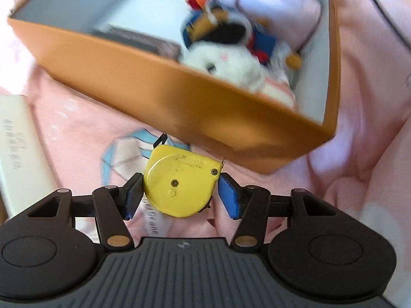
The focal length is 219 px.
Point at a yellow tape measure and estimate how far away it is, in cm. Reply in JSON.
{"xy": [182, 184], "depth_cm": 13.3}
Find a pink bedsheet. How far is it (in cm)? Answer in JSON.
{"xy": [71, 118], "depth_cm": 21.1}
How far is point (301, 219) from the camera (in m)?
0.066
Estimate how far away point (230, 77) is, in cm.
16.0
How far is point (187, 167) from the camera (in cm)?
13.5
